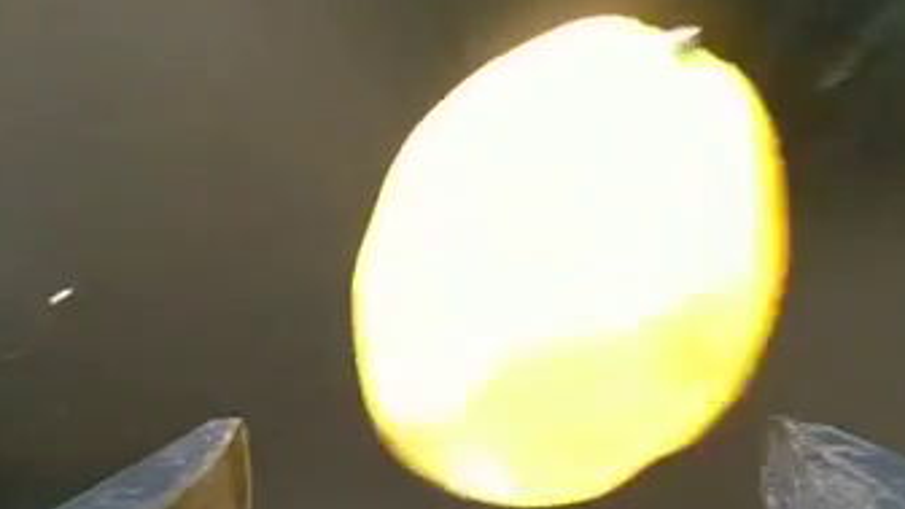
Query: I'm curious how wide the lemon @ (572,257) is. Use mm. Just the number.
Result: 61
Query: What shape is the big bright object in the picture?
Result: Rounded, roughly oval
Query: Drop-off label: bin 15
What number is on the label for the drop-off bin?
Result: The drop-off label says bin 15.
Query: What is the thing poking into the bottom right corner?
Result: It looks like one of the gripper's fingers.
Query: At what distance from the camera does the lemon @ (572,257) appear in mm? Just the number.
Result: 114
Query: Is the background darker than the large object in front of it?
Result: Yes, much darker
